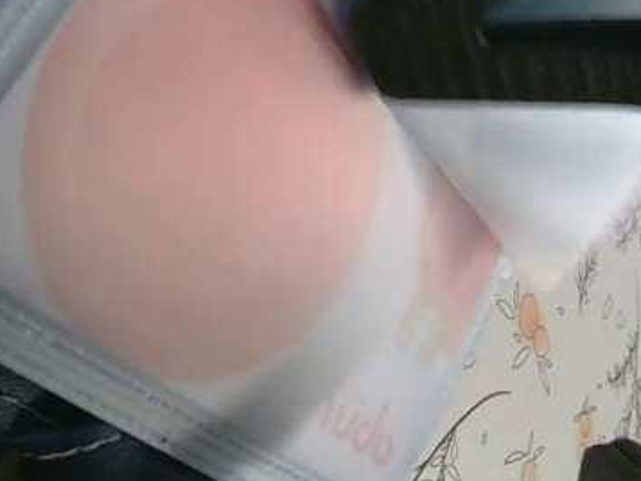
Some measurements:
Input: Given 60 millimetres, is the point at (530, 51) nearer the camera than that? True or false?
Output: False.
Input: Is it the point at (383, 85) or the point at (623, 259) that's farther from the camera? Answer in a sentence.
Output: Seen from the camera, of the point at (383, 85) and the point at (623, 259) the further one is the point at (623, 259).
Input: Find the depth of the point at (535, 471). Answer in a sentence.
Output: The point at (535, 471) appears at a camera distance of 214 millimetres.
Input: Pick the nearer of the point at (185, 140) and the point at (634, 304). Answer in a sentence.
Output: Between the point at (185, 140) and the point at (634, 304), the one more in the foreground is the point at (185, 140).
